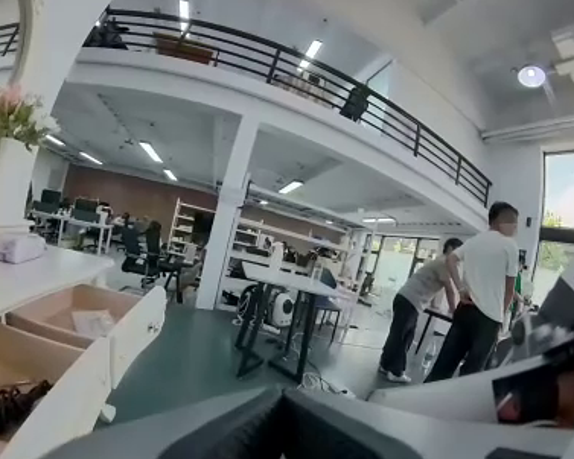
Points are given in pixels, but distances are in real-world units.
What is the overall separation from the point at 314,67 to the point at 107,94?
3.022 m

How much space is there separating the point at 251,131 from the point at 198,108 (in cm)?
73.4

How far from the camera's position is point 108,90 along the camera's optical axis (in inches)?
87.26

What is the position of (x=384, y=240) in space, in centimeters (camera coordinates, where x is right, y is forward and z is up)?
(236.3, 533.4, -23.4)

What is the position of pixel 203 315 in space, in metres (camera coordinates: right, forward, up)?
(-0.936, 2.321, -0.940)

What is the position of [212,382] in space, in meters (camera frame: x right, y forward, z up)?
(-0.472, 1.190, -0.949)

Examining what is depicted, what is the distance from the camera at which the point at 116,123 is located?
342.0 cm

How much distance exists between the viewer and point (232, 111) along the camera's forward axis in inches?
100.66

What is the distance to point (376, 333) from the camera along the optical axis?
10.399 ft

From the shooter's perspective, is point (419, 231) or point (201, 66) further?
point (419, 231)

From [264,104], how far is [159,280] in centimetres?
278.9

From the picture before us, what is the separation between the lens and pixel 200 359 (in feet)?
4.659

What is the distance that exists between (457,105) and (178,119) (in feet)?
17.509

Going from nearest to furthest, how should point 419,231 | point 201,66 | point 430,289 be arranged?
point 430,289 < point 201,66 < point 419,231

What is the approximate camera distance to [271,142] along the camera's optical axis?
3494 mm

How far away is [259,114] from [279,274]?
2043 millimetres

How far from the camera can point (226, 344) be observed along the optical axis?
1.759 m

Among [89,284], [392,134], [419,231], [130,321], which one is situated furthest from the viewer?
[419,231]

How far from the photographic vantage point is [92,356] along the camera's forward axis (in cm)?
25.1

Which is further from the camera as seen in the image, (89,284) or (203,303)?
(203,303)

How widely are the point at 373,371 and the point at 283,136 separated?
2919mm

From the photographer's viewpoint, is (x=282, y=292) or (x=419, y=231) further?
(x=419, y=231)

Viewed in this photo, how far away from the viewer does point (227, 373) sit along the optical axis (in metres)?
1.332
